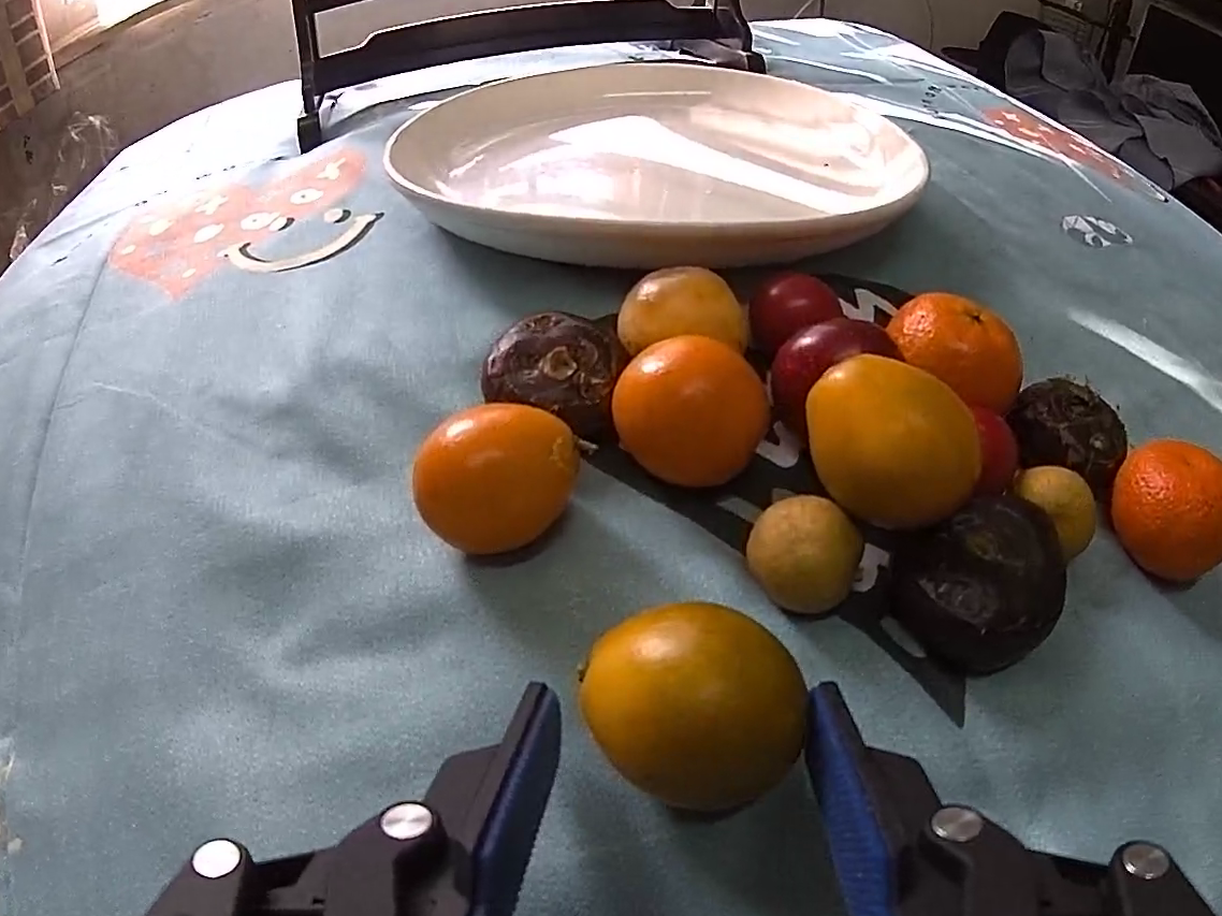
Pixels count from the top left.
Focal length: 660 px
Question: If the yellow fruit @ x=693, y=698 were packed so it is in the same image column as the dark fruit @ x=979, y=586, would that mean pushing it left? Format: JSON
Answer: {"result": "no"}

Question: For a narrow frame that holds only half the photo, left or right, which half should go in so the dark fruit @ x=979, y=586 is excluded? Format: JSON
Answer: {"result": "left"}

